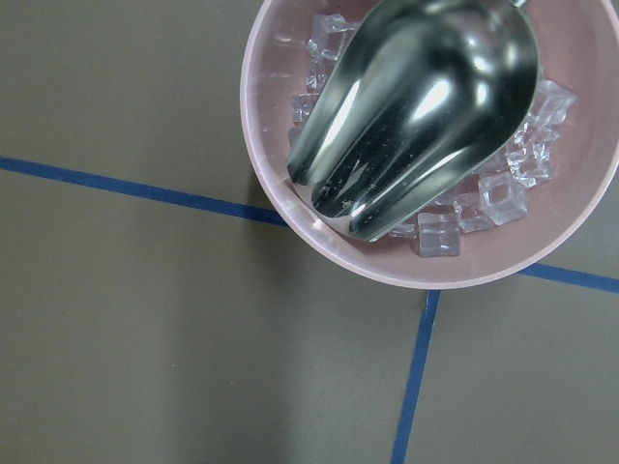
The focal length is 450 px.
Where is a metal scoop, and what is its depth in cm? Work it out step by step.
Pixel: (430, 86)
Edge pixels: (339, 60), (492, 154)
Size in the image = √((492 − 339)² + (154 − 60)²) = 180 px
Physical size ≈ 9.6 cm
Depth = focal length × physical size / size in the image = 450 × 9.6 / 180 = 24.0 cm
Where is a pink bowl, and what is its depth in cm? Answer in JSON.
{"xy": [576, 31], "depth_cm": 25.0}
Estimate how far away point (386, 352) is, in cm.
33.4
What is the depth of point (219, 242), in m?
0.34
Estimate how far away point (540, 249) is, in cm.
23.3
